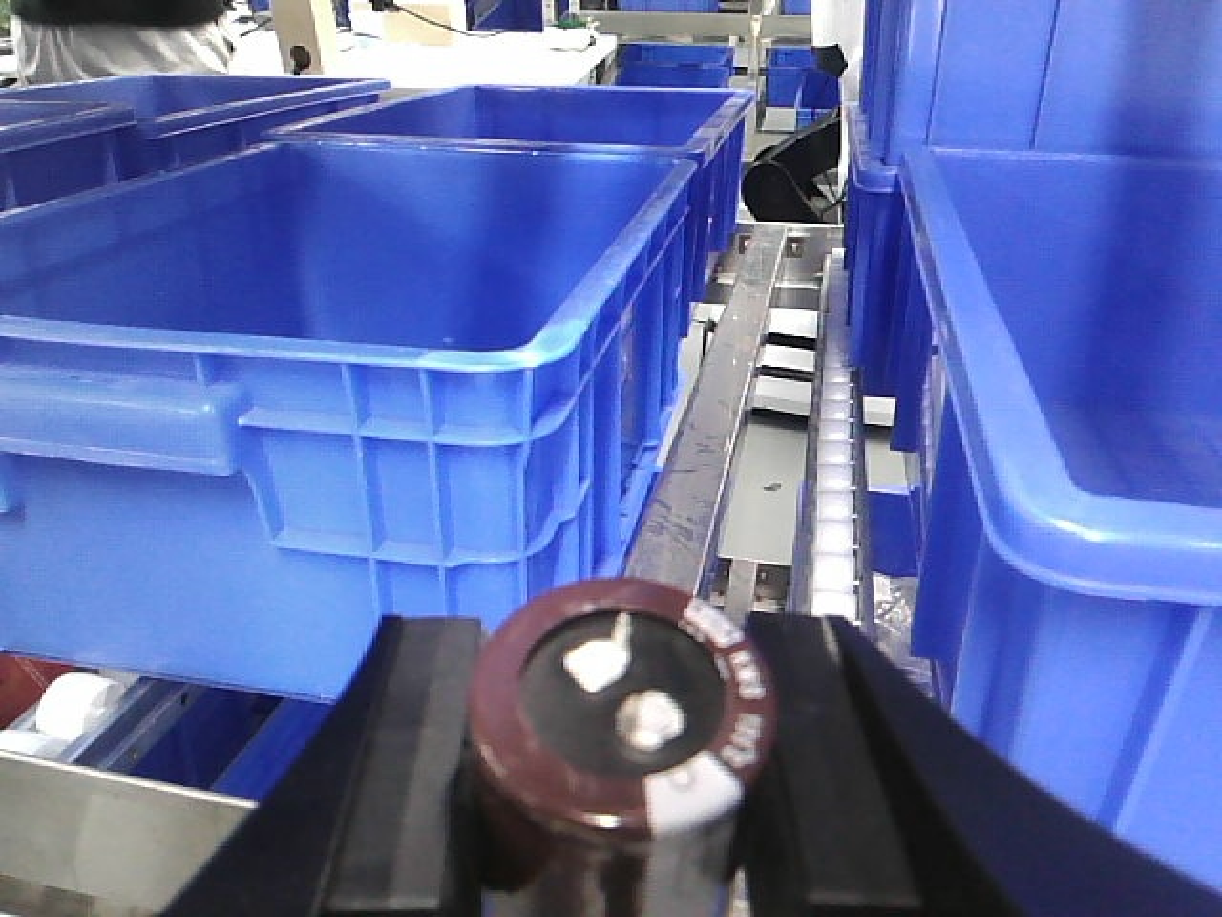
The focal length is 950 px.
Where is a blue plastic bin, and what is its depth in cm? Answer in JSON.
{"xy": [340, 428], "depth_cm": 30.6}
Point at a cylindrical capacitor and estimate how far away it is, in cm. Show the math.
Location: (625, 707)
Edge pixels: (474, 747), (768, 747)
Apparent size = 768 - 474 = 294 px
Actual size ≈ 2.6 cm
Depth = focal length * actual size / apparent size = 950 * 2.6 / 294 = 8.4 cm
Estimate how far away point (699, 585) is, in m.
0.449
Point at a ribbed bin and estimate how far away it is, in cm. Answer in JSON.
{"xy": [1072, 593], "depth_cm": 21.4}
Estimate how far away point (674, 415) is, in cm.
62.1
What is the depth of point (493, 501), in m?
0.319
